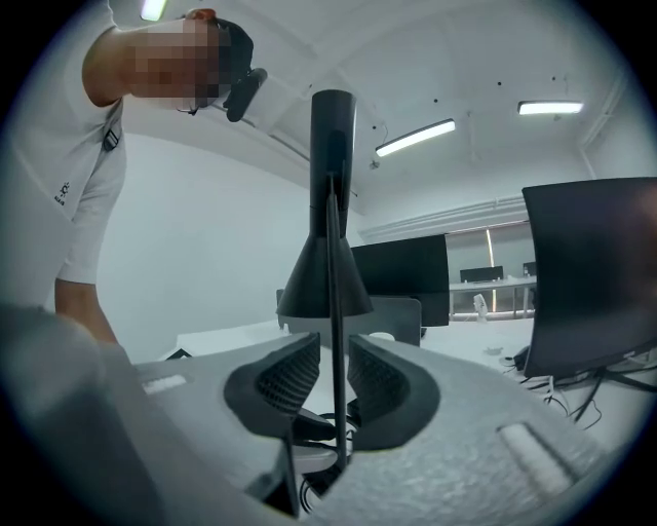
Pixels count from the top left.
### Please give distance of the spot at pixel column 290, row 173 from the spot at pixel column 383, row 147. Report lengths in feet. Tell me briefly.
About 5.0 ft, straight-line.

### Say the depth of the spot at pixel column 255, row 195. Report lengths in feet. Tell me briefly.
The camera is 5.8 ft from the spot at pixel column 255, row 195.

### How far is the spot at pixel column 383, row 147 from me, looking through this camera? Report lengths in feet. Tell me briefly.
6.4 ft or so.

